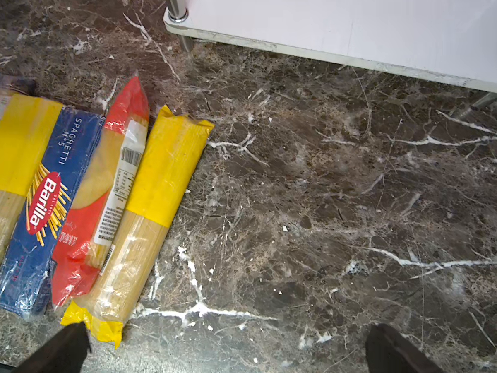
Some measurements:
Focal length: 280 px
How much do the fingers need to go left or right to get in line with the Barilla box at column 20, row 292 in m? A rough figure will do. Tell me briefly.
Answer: About 0.26 m to the left.
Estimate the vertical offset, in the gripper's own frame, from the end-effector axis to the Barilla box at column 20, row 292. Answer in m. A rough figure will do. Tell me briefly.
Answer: It's 0.19 m down.
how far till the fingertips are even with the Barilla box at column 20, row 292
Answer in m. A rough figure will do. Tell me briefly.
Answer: 0.20 m along the approach axis.
